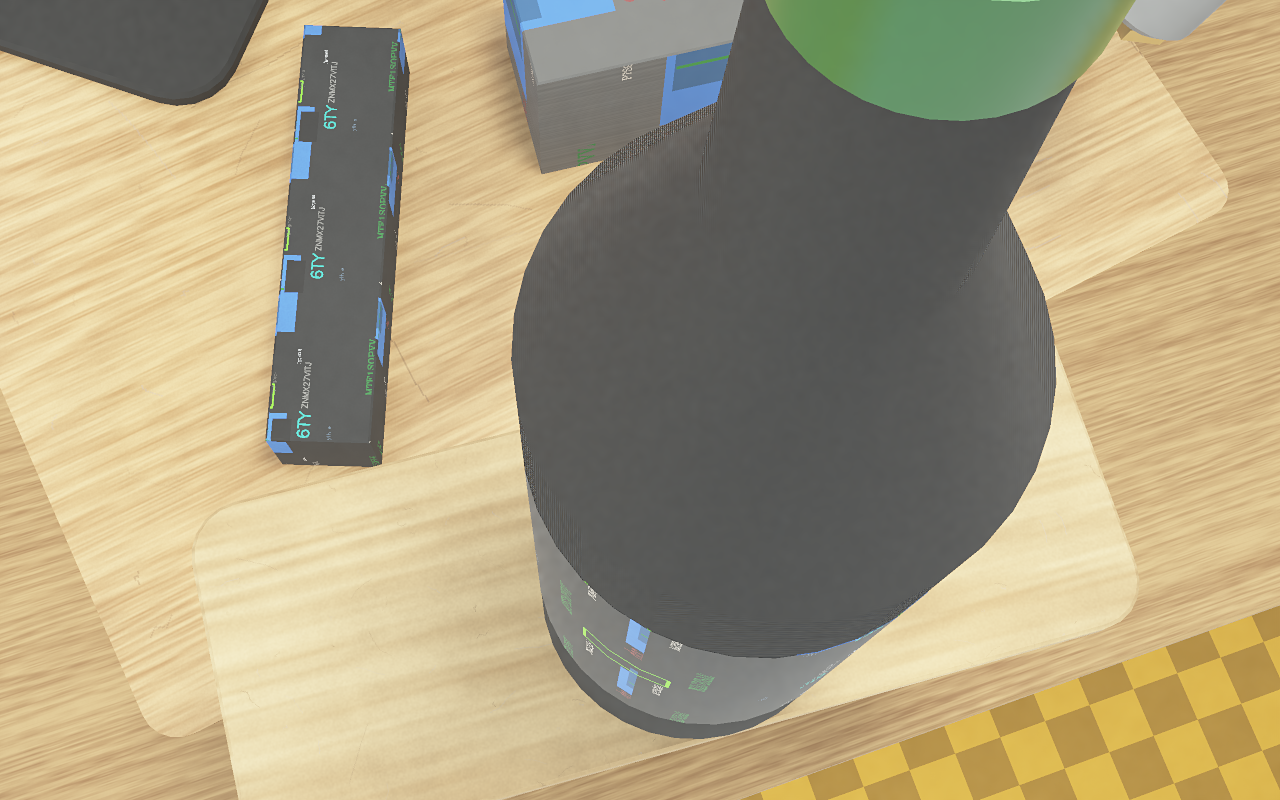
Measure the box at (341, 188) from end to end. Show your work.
Actual size ≈ 18.6 cm
Edges: (322, 465), (353, 27)
Size in the image = √((353 − 322)² + (465 − 27)²) = 439 px
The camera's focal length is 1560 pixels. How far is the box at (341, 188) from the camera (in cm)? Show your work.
Distance from the camera = focal length × actual size ÷ size in the image = 1560 × 18.6 ÷ 439 = 66.1 cm
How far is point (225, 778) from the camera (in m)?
0.61
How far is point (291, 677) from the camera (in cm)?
38.5
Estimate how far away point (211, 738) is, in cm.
61.3
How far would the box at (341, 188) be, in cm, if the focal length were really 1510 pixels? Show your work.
Distance from the camera = focal length × actual size ÷ size in the image = 1510 × 18.6 ÷ 439 = 64.0 cm
